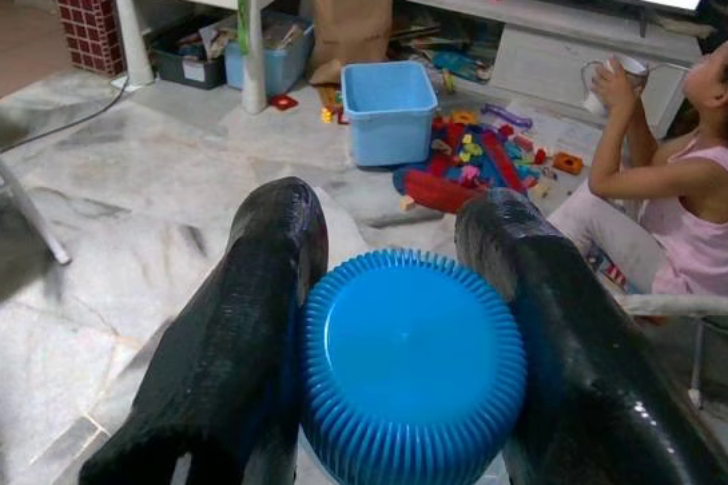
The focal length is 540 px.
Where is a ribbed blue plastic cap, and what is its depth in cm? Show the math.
Pixel: (416, 373)
Edge pixels: (303, 378), (525, 378)
Span in the image = 525 - 303 = 222 px
Physical span ≈ 2.7 cm
Depth = focal length · physical span / span in the image = 540 · 2.7 / 222 = 6.6 cm
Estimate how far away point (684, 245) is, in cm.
89.0
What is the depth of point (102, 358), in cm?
97.5
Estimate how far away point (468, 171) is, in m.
1.410
